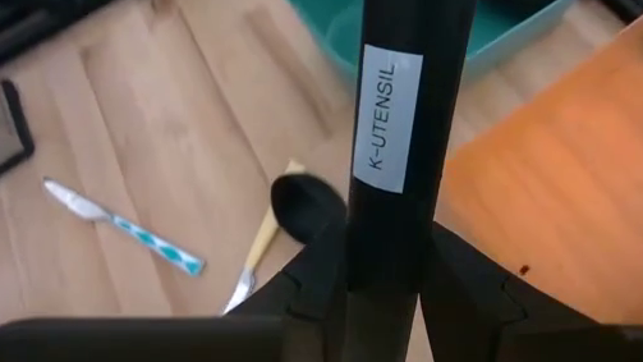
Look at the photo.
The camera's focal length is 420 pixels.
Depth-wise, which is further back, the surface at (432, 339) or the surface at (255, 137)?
the surface at (255, 137)
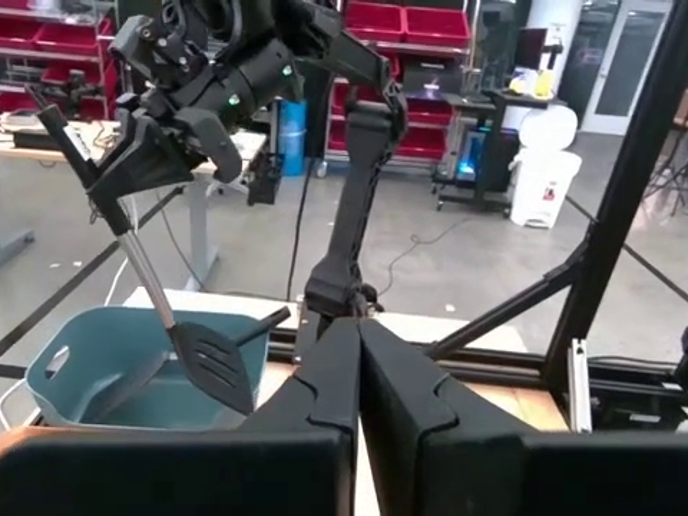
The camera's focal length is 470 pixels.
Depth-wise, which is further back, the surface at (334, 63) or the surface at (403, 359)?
the surface at (334, 63)
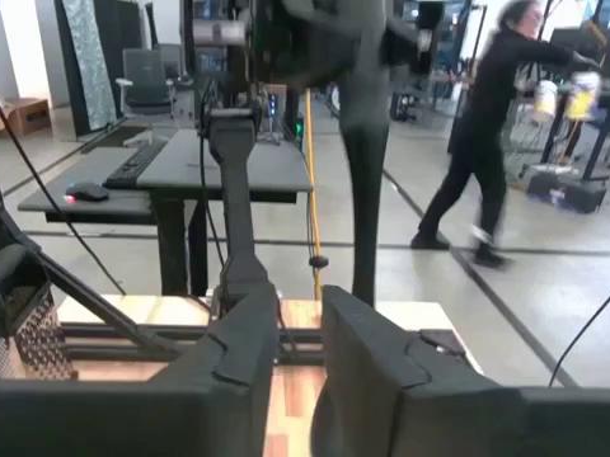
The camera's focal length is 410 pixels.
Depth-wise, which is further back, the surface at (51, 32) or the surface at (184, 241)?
the surface at (51, 32)
